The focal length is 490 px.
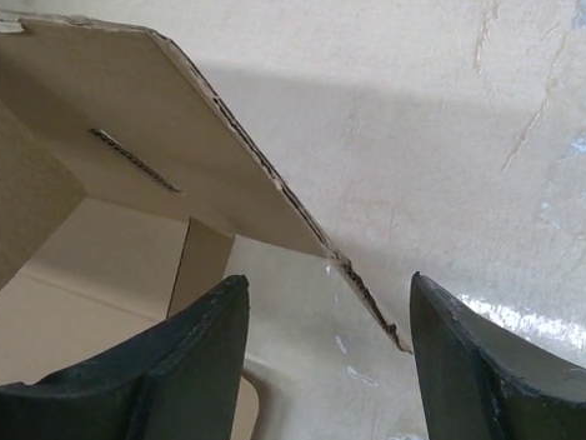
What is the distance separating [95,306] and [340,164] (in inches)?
6.56

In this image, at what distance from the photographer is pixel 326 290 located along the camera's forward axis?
256 millimetres

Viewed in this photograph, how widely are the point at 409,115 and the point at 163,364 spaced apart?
0.707ft

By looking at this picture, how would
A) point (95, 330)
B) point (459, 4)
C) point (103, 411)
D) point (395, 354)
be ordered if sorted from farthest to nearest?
point (95, 330) > point (459, 4) > point (395, 354) > point (103, 411)

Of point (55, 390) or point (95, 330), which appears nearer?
point (55, 390)

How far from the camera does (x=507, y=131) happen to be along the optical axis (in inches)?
9.63

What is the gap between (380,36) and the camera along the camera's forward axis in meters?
0.280

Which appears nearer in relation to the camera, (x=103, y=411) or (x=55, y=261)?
(x=103, y=411)

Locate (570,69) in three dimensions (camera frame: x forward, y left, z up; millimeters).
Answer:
(241, -142, 77)

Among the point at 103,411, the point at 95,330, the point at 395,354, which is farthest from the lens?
the point at 95,330

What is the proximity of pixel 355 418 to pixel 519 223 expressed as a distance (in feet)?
0.409

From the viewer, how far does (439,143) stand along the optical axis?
0.836 ft

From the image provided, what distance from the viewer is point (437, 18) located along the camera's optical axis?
271 mm

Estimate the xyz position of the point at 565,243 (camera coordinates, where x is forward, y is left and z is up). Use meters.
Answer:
(0.224, -0.130, -0.011)

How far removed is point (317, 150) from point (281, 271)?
0.070 m

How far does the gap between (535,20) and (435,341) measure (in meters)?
0.220

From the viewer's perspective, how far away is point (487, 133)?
0.813 ft

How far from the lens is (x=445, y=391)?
0.327 ft

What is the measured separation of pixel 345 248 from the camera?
259mm

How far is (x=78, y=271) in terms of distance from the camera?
30.8 cm

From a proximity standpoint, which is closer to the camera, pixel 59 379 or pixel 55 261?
pixel 59 379

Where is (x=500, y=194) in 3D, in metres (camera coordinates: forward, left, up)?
(0.239, -0.104, 0.013)

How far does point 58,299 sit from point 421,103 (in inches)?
9.60
